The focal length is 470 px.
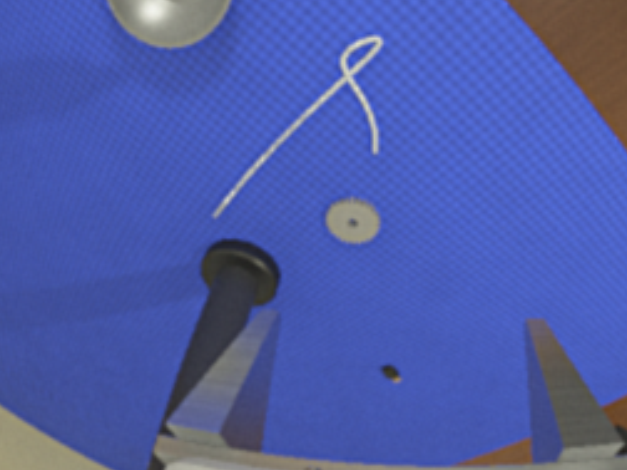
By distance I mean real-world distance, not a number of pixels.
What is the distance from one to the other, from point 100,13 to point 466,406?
0.68 metres

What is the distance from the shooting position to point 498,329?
521 millimetres

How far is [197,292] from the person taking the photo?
574 millimetres

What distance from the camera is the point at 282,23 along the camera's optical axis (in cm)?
33.8

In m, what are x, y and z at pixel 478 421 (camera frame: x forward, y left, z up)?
(0.681, -0.250, -0.303)

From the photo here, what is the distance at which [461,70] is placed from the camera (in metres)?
0.33

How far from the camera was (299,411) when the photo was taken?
0.74 metres

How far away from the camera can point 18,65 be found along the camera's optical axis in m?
0.41

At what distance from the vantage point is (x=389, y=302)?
1.705 feet

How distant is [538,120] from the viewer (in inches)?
13.50

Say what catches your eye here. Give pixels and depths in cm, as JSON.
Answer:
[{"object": "gear", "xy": [359, 227], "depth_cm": 44.5}]

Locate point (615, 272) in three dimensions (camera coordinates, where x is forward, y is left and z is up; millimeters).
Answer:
(430, -320, -44)
